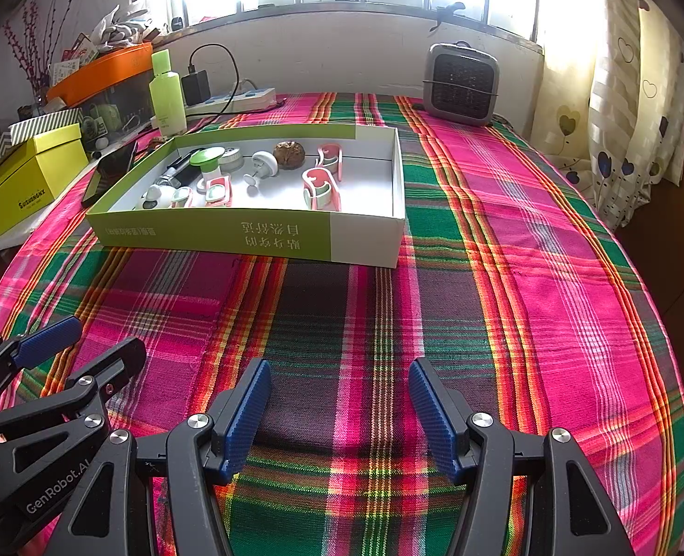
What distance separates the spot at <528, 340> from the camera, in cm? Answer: 13.1 cm or so.
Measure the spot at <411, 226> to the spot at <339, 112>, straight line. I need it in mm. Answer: The distance is about 293 mm.
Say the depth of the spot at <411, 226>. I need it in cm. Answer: About 19.3 cm from the camera.
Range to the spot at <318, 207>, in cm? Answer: Close to 19.0 cm.
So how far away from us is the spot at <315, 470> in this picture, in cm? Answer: Around 9.4 cm.
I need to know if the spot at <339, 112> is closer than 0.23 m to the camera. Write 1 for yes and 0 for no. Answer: 0
